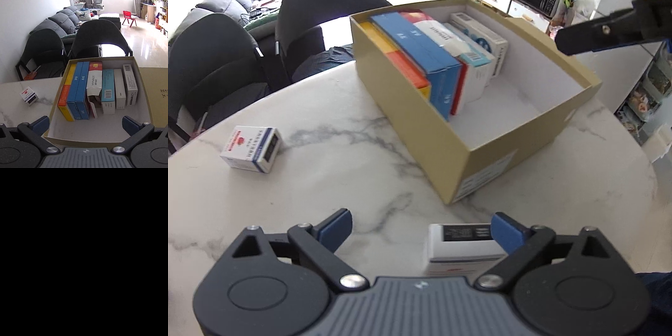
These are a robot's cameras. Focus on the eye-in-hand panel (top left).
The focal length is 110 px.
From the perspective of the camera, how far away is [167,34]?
2197mm

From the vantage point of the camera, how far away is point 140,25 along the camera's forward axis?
9.634 ft

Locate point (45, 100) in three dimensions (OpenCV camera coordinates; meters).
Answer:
(-0.160, 0.066, 0.452)

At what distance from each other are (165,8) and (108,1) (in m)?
2.173

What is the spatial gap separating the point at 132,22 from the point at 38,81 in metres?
3.257

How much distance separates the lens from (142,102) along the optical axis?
28.8 cm

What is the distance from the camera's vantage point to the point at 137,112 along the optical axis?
334mm

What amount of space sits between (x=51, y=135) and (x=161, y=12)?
359.5 cm

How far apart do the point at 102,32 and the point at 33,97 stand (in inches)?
31.49

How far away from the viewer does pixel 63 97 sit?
314 millimetres

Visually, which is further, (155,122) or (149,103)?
(155,122)

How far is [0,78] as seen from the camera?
30.74 inches

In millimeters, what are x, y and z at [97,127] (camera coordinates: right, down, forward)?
(43, 132, 332)

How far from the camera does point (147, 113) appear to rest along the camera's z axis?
236 mm

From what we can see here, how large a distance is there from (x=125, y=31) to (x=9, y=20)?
2.688 m

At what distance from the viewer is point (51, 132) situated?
0.256m

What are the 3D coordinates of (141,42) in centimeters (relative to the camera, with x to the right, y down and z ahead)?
(125.4, -93.7, 215.2)

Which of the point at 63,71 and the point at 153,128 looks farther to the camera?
the point at 63,71

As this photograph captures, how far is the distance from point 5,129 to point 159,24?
374.2cm

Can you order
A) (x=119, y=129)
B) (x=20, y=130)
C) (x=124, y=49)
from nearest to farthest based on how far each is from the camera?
(x=20, y=130) < (x=119, y=129) < (x=124, y=49)

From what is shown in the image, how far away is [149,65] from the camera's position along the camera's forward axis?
62.13 inches

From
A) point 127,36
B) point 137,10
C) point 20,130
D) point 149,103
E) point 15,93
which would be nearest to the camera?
point 20,130
